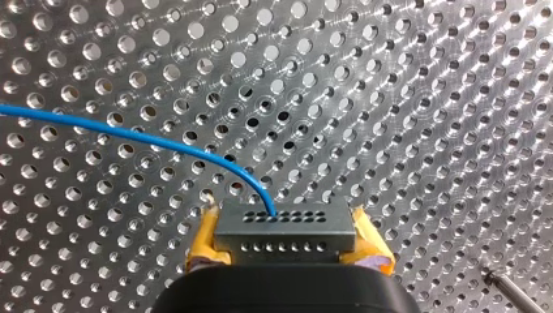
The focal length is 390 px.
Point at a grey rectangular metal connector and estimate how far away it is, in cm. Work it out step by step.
Pixel: (304, 236)
Edge pixels: (215, 232), (353, 231)
Size in pixels = √((353 - 215)² + (232 - 231)²) = 138 px
Actual size ≈ 3.9 cm
Depth = focal length × actual size / size in pixels = 390 × 3.9 / 138 = 11.0 cm
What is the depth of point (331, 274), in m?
0.084
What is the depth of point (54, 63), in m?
0.223
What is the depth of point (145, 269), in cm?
27.3
